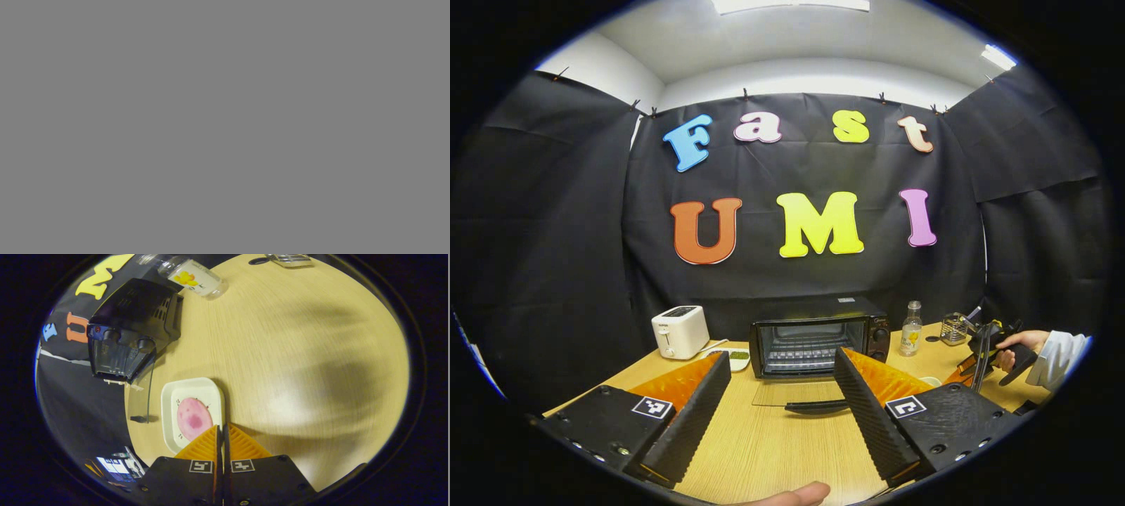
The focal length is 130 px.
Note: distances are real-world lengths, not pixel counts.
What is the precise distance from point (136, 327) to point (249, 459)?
0.856 ft

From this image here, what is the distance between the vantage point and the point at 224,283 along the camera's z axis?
17.4 centimetres

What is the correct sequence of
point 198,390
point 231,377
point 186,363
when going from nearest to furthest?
point 231,377 → point 198,390 → point 186,363

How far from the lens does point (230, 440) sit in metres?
0.108

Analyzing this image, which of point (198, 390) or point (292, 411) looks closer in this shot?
point (292, 411)

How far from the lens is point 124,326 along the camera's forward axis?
0.483ft

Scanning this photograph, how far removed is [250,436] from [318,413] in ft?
0.261

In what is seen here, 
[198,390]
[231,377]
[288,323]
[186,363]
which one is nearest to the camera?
[288,323]

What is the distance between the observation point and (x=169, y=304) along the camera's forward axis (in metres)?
0.246

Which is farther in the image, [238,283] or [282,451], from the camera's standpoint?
[238,283]

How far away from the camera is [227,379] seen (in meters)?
0.158

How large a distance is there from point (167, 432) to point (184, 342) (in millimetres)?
202

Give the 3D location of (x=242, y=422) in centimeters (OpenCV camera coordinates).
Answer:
(2.2, 5.7, 13.7)

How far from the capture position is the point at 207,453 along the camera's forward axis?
85mm

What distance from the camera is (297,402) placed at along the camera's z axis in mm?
104

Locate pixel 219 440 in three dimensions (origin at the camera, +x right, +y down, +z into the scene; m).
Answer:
(-0.004, 0.067, 0.110)

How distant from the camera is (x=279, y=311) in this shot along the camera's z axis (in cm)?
12.2

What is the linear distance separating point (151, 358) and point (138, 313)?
5.09 inches

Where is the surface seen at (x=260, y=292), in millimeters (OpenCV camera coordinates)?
(57, -151, 140)

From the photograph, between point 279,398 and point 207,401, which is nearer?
point 279,398

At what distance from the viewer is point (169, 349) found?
275 millimetres

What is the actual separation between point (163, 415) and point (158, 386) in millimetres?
111

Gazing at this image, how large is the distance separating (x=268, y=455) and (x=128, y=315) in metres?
0.307
